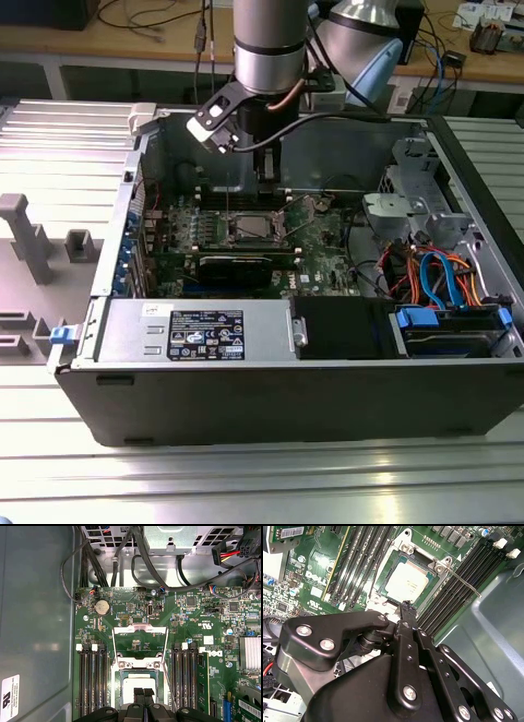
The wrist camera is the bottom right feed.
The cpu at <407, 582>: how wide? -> approximately 0.042 m
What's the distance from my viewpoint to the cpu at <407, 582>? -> approximately 0.193 m
